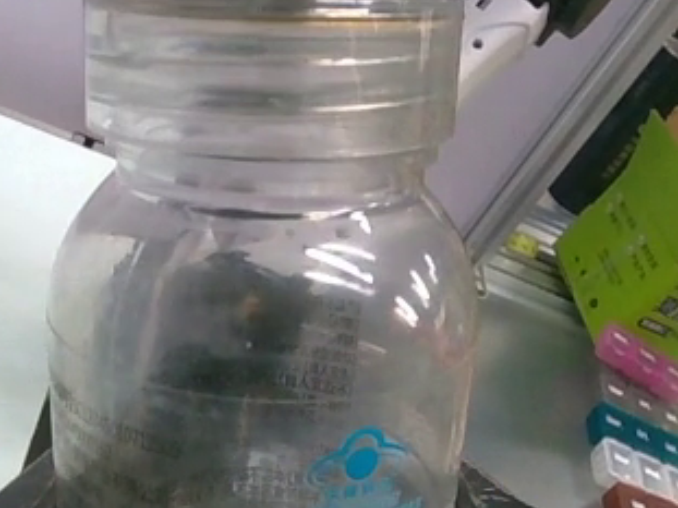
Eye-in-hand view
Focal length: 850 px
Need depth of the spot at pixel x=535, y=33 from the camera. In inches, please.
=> 19.0 in
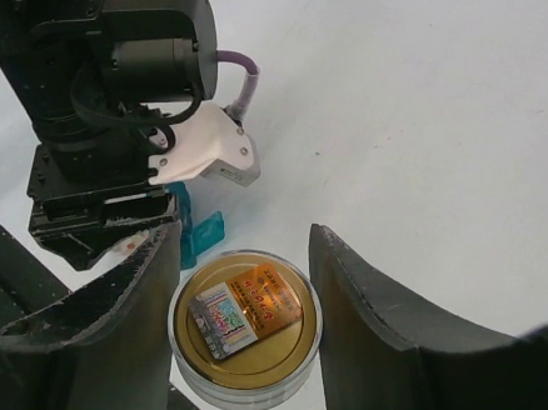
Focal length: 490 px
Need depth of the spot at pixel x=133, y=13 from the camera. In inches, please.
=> 8.9 in
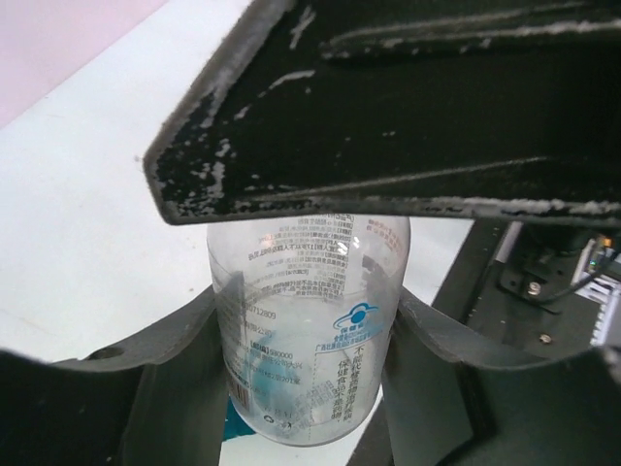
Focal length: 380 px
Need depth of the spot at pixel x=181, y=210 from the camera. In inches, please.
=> 2.5 in
